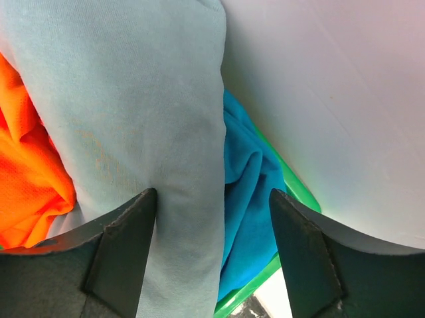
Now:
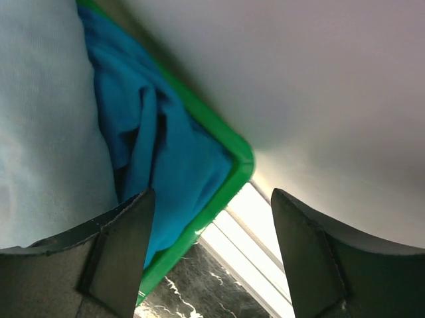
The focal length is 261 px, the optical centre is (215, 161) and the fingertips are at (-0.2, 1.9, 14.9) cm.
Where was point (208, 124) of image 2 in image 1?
[287, 180]
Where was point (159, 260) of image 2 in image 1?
[233, 296]
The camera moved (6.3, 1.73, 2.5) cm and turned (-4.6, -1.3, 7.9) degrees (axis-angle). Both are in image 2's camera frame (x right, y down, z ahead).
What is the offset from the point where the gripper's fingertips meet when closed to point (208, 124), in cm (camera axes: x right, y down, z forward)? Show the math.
Same point in image 1: (287, 180)
Lens distortion: small
Corrected for the turn = (287, 180) rotated by (4.6, 1.3, -7.9) degrees = (294, 149)
Disparity in x = 294 - 208 = 86 px
Pixels from centre = 294 - 215 = 79 px
Depth = (focal length * move right - pixels from centre * move ahead) / disparity = (261 * 6.3 - 79 * 2.5) / 86 = (1644.3 - 197.5) / 86 = 1446.8 / 86 = 16.8 cm
Right of the camera = (x - centre x) * depth / focal length = (208 - 215) * 16.8 / 261 = -0.5 cm
Down from the camera = (y - centre y) * depth / focal length = (124 - 161) * 16.8 / 261 = -2.4 cm
Offset = (right, down, depth) - fingertips = (-0.5, -2.4, 16.8) - (-0.2, 1.9, 14.9) = (-0.3, -4.3, 1.9) cm
Is that point where the fingertips would close? no
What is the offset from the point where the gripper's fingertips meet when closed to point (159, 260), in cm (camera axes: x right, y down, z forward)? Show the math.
Same point in image 1: (233, 296)
Lens distortion: small
Corrected for the turn = (233, 296) rotated by (4.6, 1.3, -7.9) degrees = (255, 267)
Disparity in x = 255 - 159 = 96 px
Pixels from centre = 255 - 215 = 40 px
Depth = (focal length * move right - pixels from centre * move ahead) / disparity = (261 * 6.3 - 40 * 2.5) / 96 = (1644.3 - 100) / 96 = 1544.3 / 96 = 16.1 cm
Right of the camera = (x - centre x) * depth / focal length = (159 - 215) * 16.1 / 261 = -3.5 cm
Down from the camera = (y - centre y) * depth / focal length = (260 - 161) * 16.1 / 261 = 6.1 cm
Offset = (right, down, depth) - fingertips = (-3.5, 6.1, 16.1) - (-0.2, 1.9, 14.9) = (-3.3, 4.2, 1.2) cm
Is that point where the fingertips would close? no
